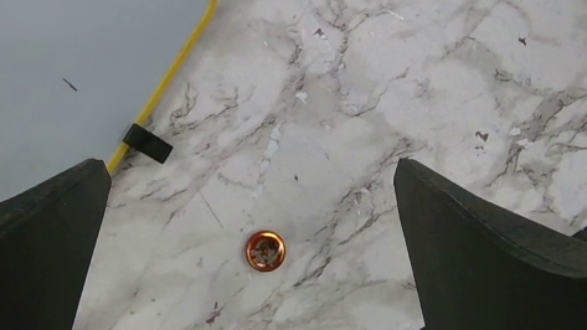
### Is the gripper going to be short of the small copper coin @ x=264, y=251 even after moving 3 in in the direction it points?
no

